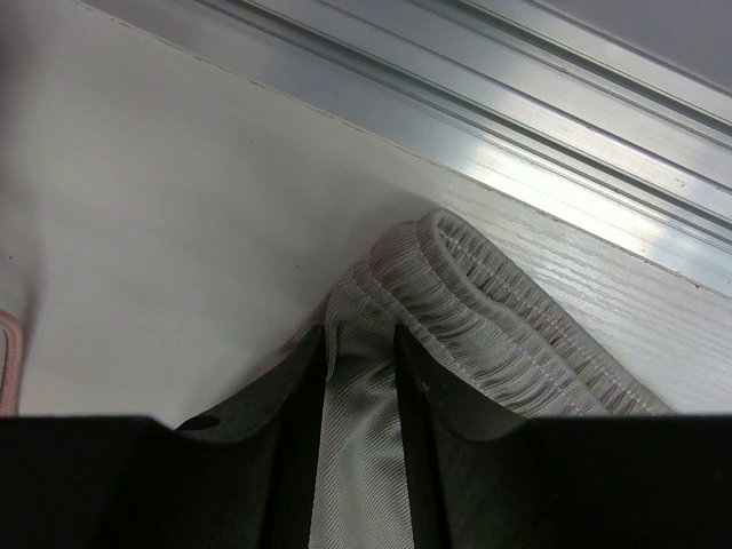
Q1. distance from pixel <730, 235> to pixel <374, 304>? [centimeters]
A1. Estimated: 12.4 centimeters.

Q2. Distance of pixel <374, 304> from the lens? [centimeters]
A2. Around 14.9 centimeters.

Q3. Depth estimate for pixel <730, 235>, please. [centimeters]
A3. About 15.1 centimeters.

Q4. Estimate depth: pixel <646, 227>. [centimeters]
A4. It's about 15.1 centimeters away.

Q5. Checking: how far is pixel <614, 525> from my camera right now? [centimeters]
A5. 2.9 centimeters from the camera.

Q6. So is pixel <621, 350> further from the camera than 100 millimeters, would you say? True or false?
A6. true

